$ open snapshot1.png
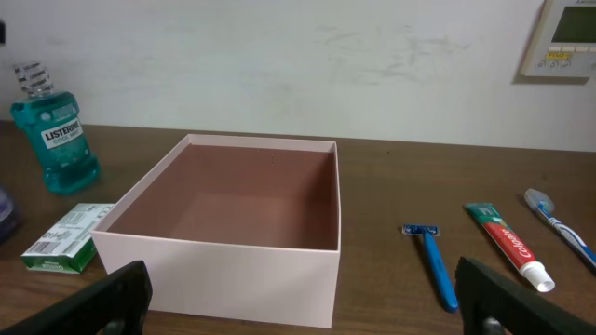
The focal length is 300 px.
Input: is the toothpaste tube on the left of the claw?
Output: no
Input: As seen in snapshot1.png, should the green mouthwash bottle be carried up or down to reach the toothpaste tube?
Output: down
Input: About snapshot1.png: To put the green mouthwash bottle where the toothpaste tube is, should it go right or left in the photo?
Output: right
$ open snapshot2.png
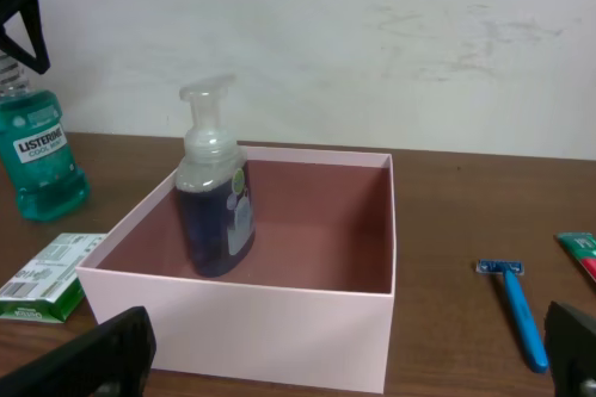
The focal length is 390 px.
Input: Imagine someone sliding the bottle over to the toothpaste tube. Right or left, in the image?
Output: right
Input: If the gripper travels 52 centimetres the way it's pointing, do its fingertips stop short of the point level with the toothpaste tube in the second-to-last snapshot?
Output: no
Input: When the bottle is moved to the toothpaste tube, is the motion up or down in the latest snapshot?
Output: down
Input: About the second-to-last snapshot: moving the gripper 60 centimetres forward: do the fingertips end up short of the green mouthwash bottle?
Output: no
